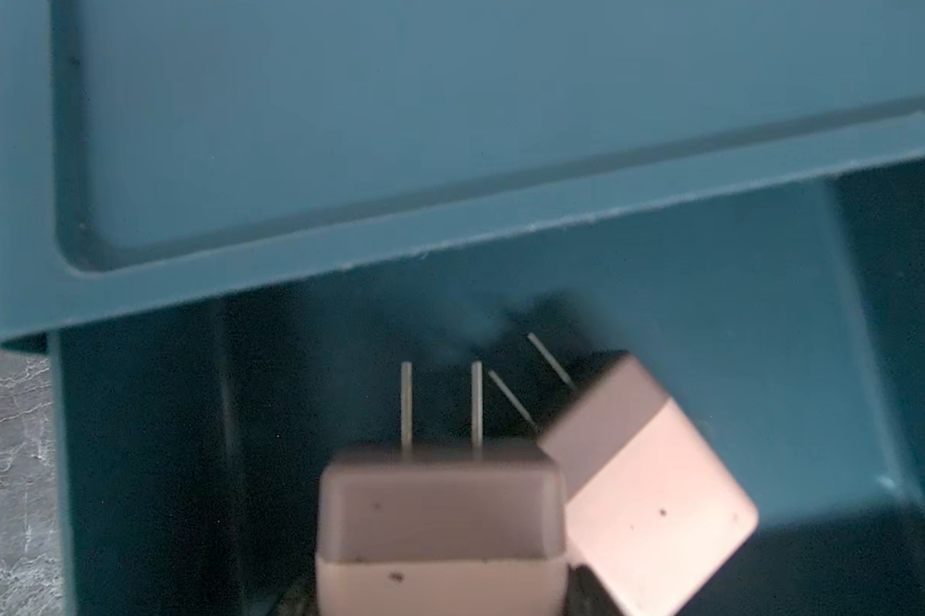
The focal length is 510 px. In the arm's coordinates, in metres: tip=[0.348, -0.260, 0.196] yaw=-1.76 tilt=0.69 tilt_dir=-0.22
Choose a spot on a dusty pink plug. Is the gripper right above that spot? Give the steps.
Dusty pink plug: at (443, 582)
Spot straight below the gripper: (440, 588)
Offset right in the image ≈ 0.000 m
Offset up in the image ≈ 0.006 m
Image right, in the arm's axes = (cos(yaw), sin(yaw)) = (cos(-1.76), sin(-1.76)) = (-0.188, -0.982)
Image up, in the arm's axes = (-sin(yaw), cos(yaw)) = (0.982, -0.188)
Move = offset right · image right + offset up · image up = 0.000 · (-0.188, -0.982) + 0.006 · (0.982, -0.188) = (0.006, -0.001) m
New position = tip + move = (0.348, -0.260) + (0.006, -0.001) = (0.354, -0.261) m
Distance to move = √(0.006² + (-0.001)²) = 0.006 m
Lined up (within 0.02 m)? 0.006 < 0.02, so yes
